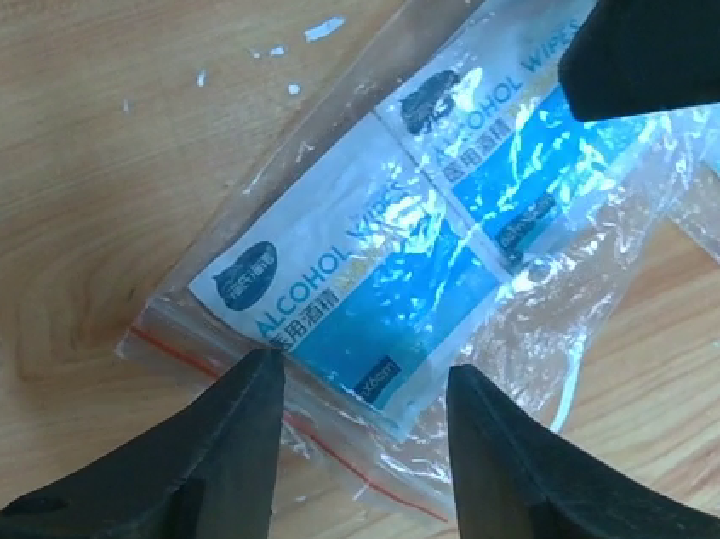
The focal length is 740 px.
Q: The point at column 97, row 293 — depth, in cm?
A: 13.8 cm
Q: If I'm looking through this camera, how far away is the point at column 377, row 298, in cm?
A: 15.5 cm
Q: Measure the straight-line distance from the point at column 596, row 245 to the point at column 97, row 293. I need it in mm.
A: 117 mm
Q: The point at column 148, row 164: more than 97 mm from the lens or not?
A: yep
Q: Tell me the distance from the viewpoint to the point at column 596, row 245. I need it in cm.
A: 18.2 cm
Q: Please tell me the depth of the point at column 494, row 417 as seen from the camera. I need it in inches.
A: 4.3 in
